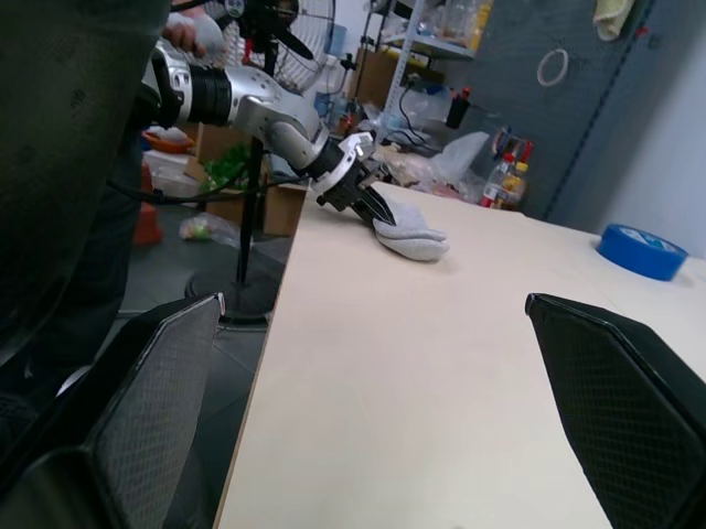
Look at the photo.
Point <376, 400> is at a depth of 11 inches.
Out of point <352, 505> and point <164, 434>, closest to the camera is point <164, 434>.
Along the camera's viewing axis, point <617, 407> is 3 inches out.
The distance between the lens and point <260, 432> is 9 inches.
